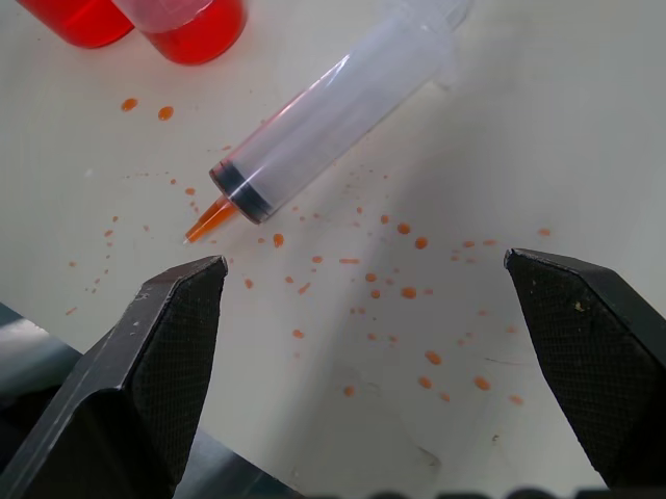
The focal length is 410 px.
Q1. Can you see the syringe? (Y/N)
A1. Y.

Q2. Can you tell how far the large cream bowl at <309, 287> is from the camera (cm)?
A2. Not visible.

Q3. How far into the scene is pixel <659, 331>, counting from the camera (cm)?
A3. 6.3

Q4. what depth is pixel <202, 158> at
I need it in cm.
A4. 24.9

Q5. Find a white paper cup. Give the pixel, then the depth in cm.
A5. White paper cup not found.

